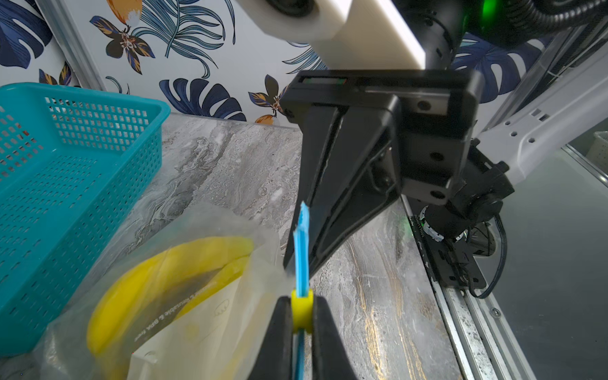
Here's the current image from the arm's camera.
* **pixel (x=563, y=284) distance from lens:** 374 mm
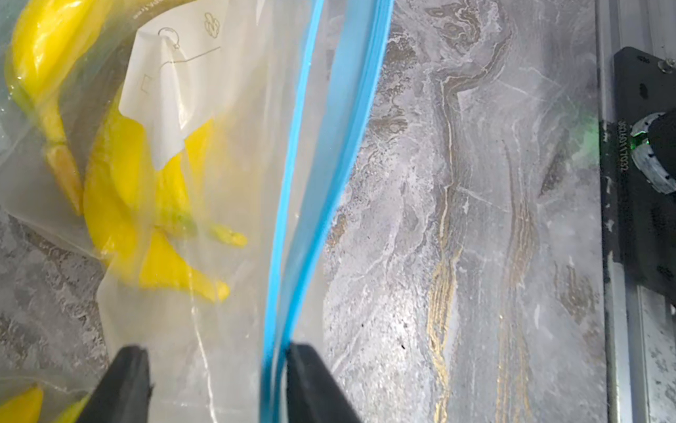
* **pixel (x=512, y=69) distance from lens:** 404 mm
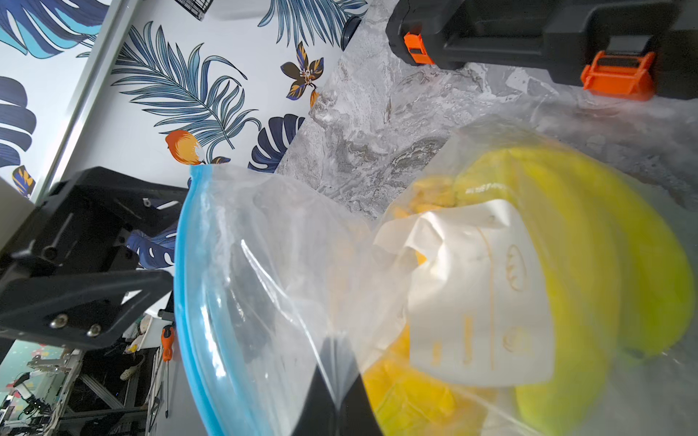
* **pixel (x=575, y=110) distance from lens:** 231 mm
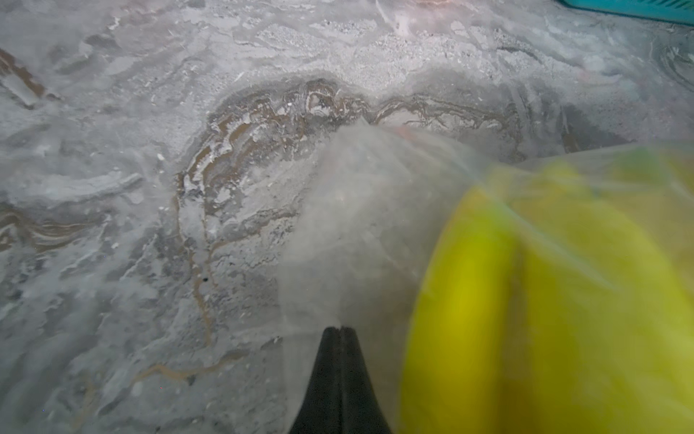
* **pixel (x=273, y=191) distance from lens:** 132 mm
